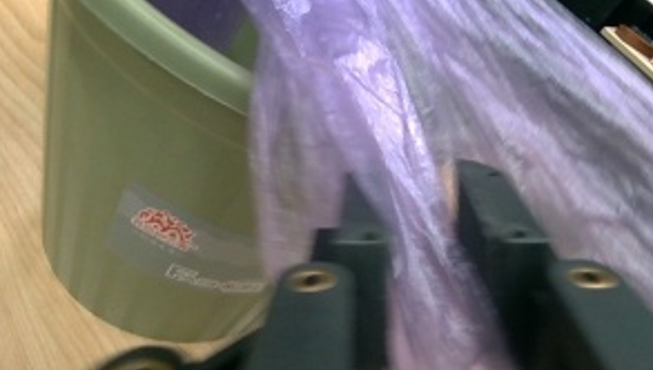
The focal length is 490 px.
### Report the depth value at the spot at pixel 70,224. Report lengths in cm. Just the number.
24.0

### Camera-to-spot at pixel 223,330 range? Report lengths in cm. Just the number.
29.1

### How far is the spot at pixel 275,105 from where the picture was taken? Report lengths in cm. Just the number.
11.8

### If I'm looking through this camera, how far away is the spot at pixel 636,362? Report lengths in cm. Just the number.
4.9

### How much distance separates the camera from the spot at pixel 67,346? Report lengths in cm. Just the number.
26.2

